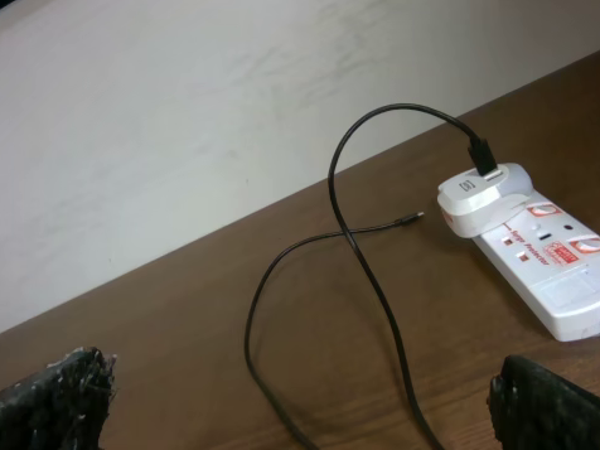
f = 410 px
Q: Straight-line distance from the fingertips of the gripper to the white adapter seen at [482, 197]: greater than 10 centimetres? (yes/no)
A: Yes.
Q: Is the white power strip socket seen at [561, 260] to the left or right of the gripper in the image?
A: Right.
